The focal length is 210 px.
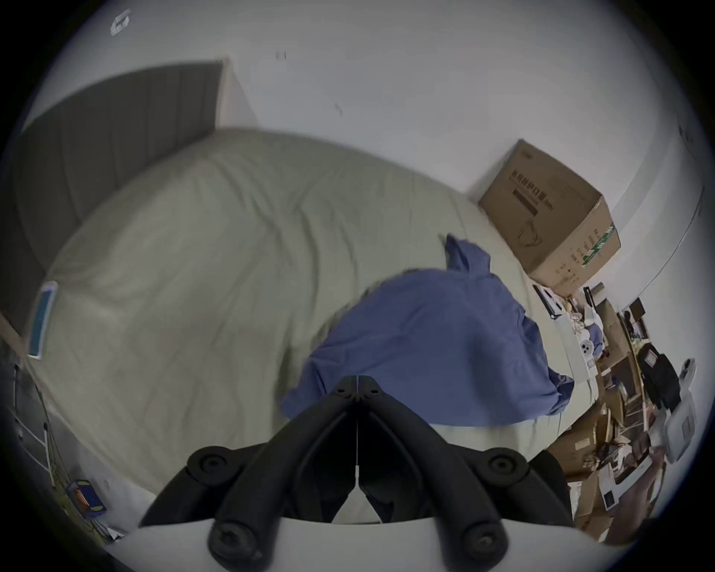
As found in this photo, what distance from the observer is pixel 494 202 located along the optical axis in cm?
95.8

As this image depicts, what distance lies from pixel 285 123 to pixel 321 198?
0.694 meters

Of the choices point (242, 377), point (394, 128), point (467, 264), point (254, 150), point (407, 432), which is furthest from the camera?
point (394, 128)

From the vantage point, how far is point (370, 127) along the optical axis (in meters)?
0.804

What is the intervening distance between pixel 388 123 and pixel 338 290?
2.992 ft

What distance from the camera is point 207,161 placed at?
0.420m

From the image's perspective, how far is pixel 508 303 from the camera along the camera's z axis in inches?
18.11

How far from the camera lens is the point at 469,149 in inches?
33.52

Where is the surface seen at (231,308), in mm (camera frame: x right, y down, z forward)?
(-165, 29, 243)

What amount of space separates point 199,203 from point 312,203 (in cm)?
24.7

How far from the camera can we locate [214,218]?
317mm

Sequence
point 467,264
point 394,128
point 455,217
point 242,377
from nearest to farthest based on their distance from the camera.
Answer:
point 242,377 → point 467,264 → point 455,217 → point 394,128

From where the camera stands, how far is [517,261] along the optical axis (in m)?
0.733

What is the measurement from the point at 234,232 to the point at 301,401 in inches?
11.34

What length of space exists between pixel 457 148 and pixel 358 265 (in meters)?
0.977

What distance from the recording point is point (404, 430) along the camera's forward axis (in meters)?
0.062

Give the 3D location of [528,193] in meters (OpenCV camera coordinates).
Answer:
(0.817, -0.448, 0.726)

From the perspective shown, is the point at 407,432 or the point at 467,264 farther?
the point at 467,264

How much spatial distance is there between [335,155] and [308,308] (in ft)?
2.069

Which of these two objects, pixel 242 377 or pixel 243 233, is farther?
pixel 243 233

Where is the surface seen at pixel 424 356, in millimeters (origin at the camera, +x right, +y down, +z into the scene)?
(98, 102, 291)

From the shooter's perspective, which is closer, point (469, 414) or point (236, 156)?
point (469, 414)

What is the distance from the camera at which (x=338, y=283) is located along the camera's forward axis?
1.073ft
